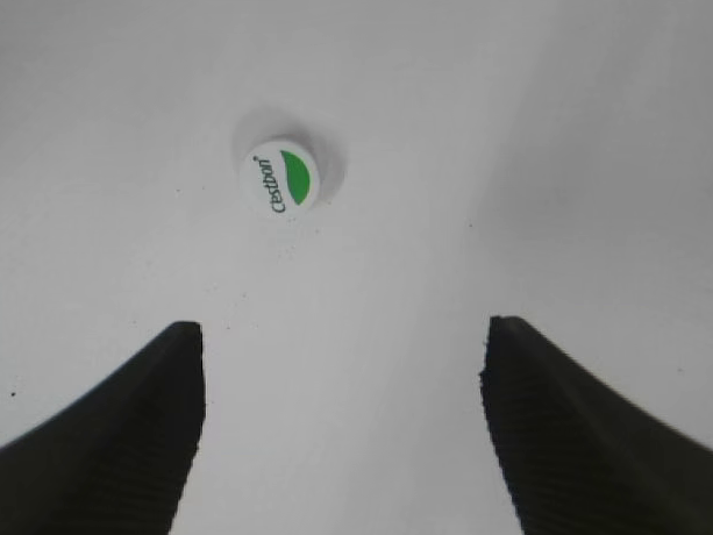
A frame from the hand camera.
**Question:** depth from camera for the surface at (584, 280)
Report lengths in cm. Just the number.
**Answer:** 22.9

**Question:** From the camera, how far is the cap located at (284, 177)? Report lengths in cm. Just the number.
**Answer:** 20.4

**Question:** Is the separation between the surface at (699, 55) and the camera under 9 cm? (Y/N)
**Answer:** N

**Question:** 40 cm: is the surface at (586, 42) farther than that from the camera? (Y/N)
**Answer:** N

